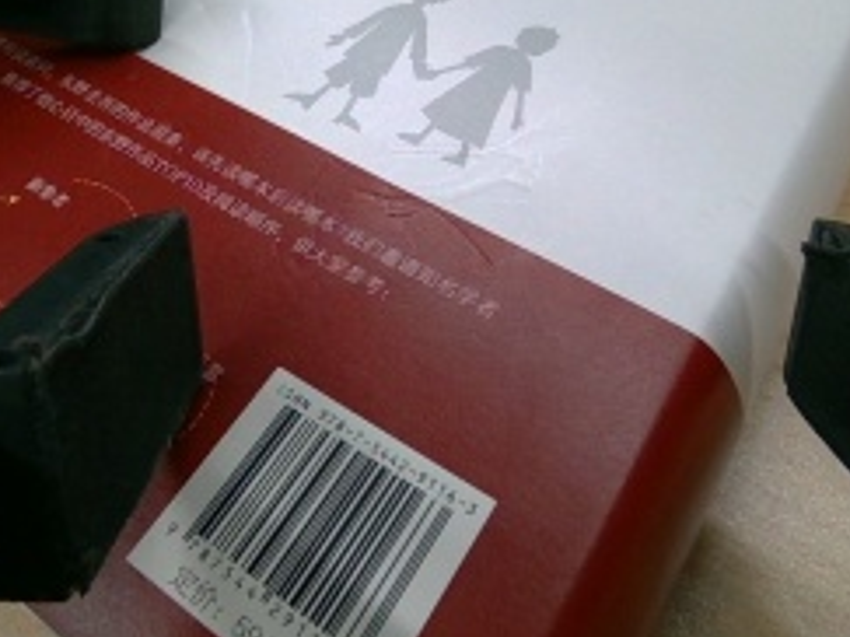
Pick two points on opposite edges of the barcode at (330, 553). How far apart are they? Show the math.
Physical span ≈ 3.2 cm
Edges: (197, 471), (429, 615)
Span in the image = √((429 − 197)² + (615 − 471)²) = 273 px
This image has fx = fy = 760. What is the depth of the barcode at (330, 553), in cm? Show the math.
Depth = focal length × physical span / span in the image = 760 × 3.2 / 273 = 8.9 cm
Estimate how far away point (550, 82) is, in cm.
11.7
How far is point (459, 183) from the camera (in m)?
0.105
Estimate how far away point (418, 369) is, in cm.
9.1
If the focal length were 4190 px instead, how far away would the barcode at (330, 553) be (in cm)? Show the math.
Depth = focal length × physical span / span in the image = 4190 × 3.2 / 273 = 49.1 cm
